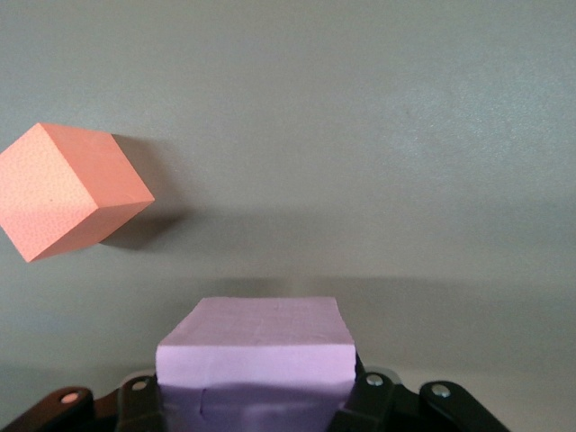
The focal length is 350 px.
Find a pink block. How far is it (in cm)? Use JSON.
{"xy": [250, 364], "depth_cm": 10.8}
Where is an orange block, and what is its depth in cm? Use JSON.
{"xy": [70, 188], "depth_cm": 19.2}
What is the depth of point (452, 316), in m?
0.234
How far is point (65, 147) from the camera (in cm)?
19.7
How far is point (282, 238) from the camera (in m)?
0.243
